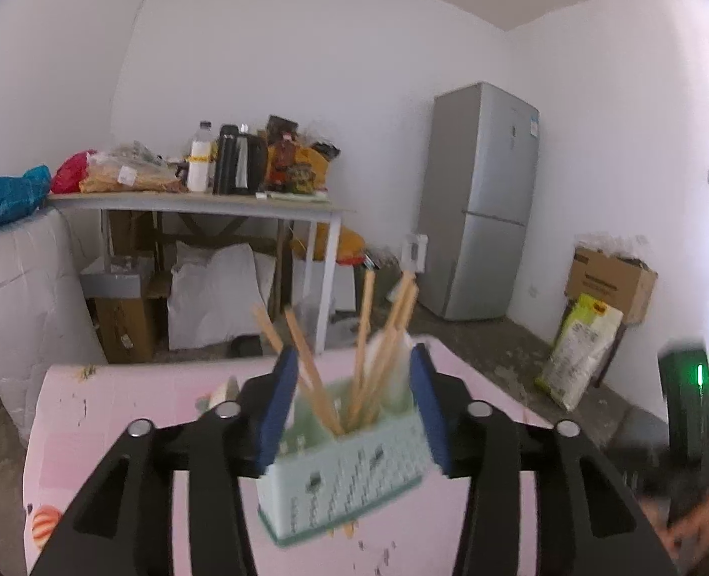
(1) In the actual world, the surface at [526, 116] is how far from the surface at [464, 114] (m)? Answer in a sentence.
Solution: From the surface at [526, 116] to the surface at [464, 114] it is 0.49 meters.
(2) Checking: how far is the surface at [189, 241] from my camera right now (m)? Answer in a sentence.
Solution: The picture puts the surface at [189, 241] at a depth of 1.61 meters.
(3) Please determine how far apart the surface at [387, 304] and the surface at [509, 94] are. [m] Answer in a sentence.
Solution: Taking depth into account, the surface at [387, 304] and the surface at [509, 94] are 1.74 meters apart.
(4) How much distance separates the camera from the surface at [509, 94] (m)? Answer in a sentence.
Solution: The surface at [509, 94] appears at a camera distance of 1.57 meters.
